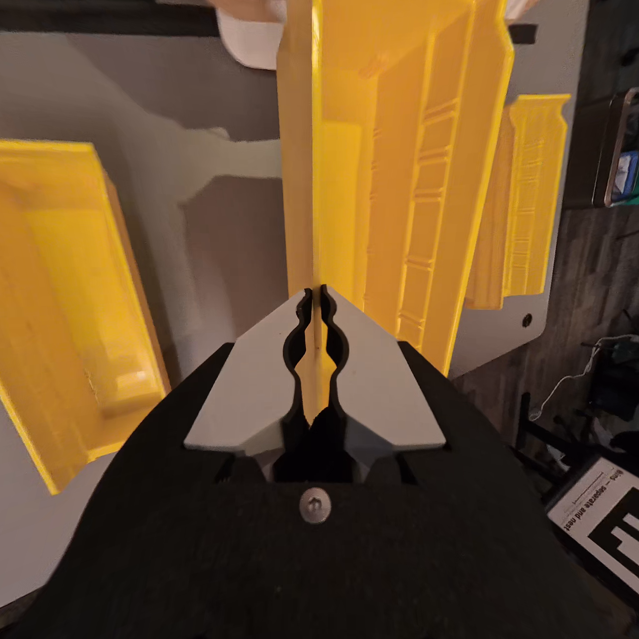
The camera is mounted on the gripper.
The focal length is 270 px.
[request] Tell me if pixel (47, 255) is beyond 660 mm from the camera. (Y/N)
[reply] N
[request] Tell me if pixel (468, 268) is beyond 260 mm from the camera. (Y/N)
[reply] N
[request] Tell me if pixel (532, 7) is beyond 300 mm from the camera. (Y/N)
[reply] Y
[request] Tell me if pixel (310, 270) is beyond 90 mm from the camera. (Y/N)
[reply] Y
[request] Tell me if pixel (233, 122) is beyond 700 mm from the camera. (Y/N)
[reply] N
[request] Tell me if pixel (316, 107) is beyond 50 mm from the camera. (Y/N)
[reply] Y
